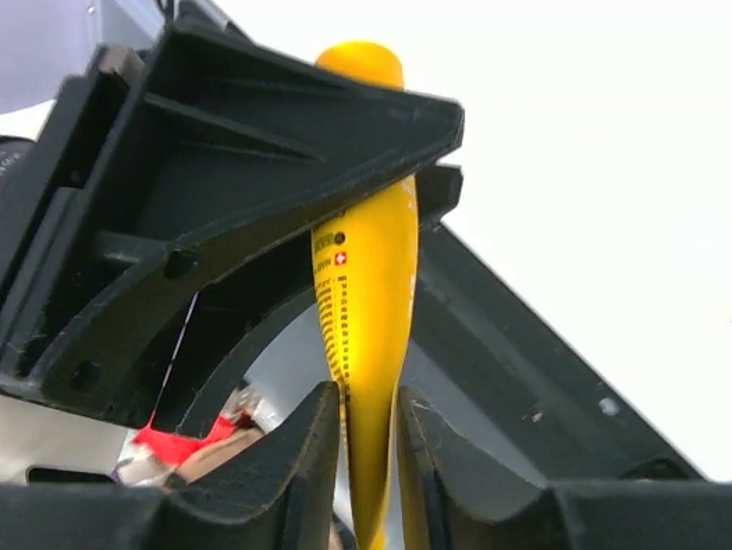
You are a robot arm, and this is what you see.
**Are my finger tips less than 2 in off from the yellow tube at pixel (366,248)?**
Yes.

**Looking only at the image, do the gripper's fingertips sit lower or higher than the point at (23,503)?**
Higher.

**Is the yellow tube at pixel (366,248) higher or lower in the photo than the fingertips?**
Higher.

